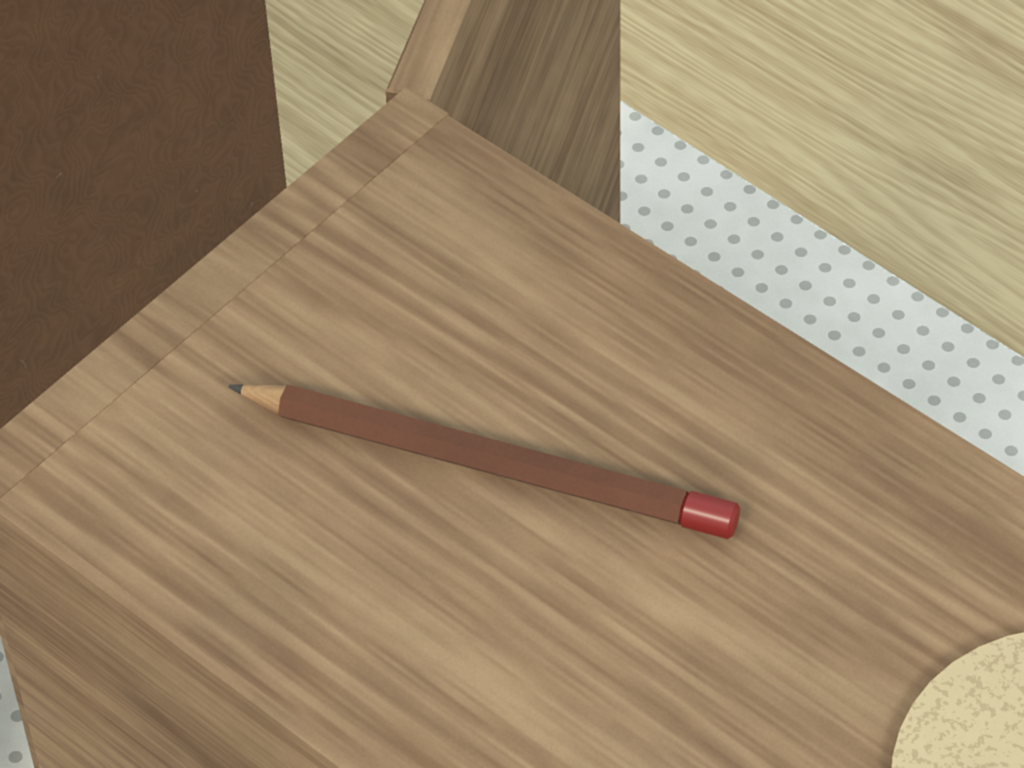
[INFO] the surface at (x=315, y=419) vs the surface at (x=1015, y=125) closest: the surface at (x=315, y=419)
[INFO] camera-to-pencil at (x=499, y=458) distance: 36in
[INFO] camera range to the surface at (x=507, y=290): 38in
